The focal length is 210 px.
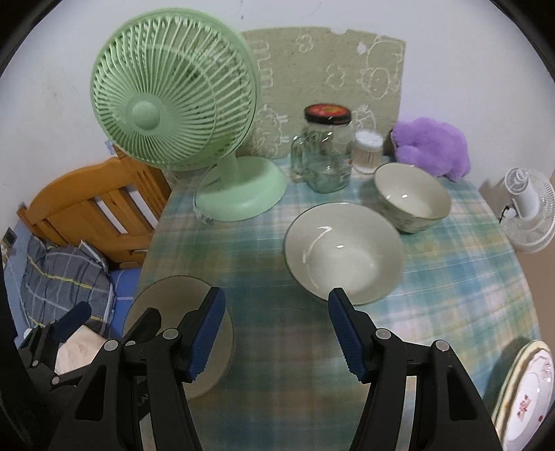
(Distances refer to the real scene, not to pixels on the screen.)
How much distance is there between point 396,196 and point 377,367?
300 millimetres

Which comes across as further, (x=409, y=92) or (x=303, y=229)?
(x=409, y=92)

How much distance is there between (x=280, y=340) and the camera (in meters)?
0.218

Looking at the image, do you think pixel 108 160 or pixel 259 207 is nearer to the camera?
pixel 259 207

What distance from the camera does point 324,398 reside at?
0.559 feet

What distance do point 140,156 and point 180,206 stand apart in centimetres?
17.2

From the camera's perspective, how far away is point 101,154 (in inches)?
14.85

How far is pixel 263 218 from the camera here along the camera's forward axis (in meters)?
0.333

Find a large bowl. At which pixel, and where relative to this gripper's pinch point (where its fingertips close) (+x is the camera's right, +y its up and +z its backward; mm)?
(343, 253), offset (81, 17, -121)

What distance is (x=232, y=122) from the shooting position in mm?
192

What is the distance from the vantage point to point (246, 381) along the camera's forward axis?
7.50 inches

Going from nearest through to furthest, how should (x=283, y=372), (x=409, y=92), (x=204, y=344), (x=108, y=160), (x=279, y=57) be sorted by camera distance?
(x=204, y=344) < (x=283, y=372) < (x=279, y=57) < (x=409, y=92) < (x=108, y=160)

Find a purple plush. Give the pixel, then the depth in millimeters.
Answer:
[434,146], 315 millimeters

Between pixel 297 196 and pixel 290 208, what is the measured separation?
0.030 metres

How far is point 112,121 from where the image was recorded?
0.162 m

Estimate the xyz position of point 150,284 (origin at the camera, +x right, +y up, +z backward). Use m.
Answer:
(-0.190, -0.070, -0.276)

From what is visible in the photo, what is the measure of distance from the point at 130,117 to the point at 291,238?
0.705ft

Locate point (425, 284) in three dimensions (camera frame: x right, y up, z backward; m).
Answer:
(0.200, -0.063, -0.231)

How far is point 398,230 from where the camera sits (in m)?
0.292

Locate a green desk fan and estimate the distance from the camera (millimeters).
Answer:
[173, 104], 151 millimeters

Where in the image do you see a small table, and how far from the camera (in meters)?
(434, 278), 0.234 meters

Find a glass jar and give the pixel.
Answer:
(324,153)
